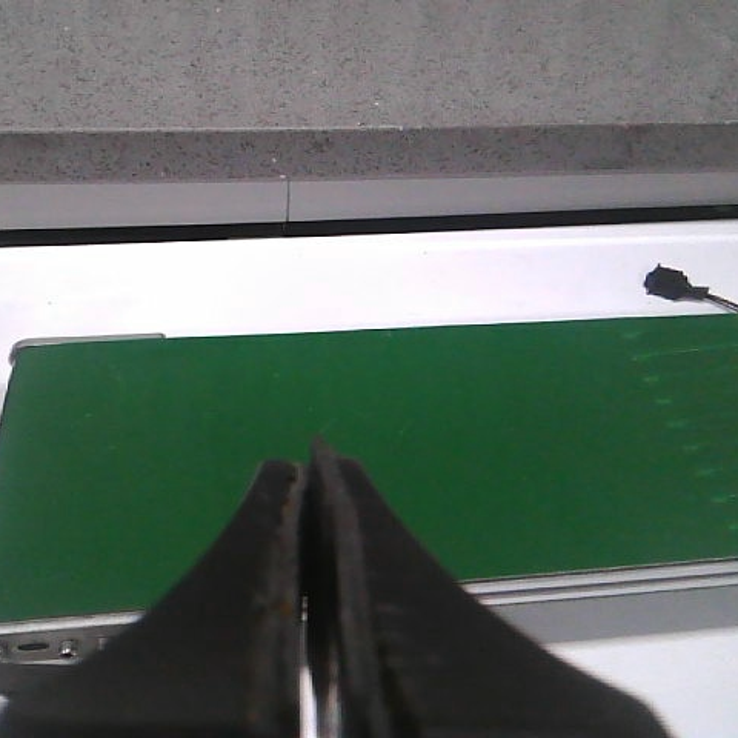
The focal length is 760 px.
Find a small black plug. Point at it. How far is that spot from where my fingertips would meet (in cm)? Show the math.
Where the fingertips would meet: pixel (302, 553), depth ~ 11.6 cm
Small black plug: pixel (664, 283), depth ~ 55.3 cm
Ahead = object depth - fingertip depth = 55.3 - 11.6 = 43.7 cm
Right of the fingertips ~ 26.1 cm
Down from the fingertips ~ -7.2 cm
Straight-line distance = sqrt(ahead**2 + right**2 + down**2) = sqrt(43.7**2 + 26.1**2 + (-7.2)**2) = 51.4 cm
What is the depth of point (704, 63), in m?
0.604
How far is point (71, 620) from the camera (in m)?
0.301
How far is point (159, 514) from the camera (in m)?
0.335
